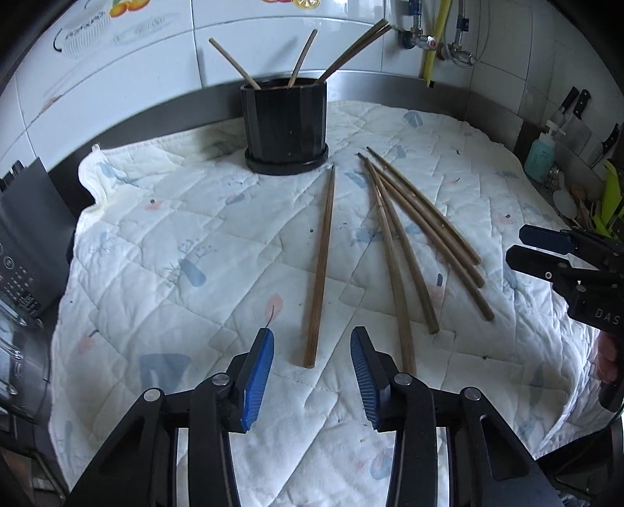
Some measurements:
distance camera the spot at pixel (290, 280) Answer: The depth is 7.2 in.
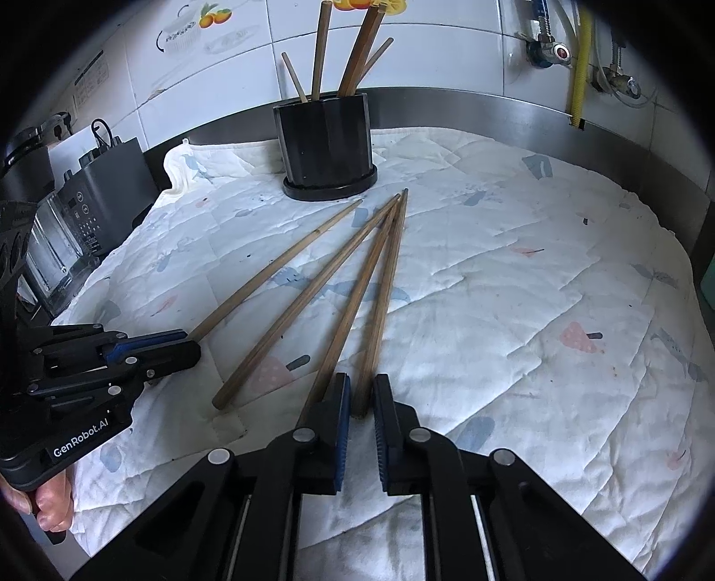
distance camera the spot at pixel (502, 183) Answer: The depth is 11.1 in.
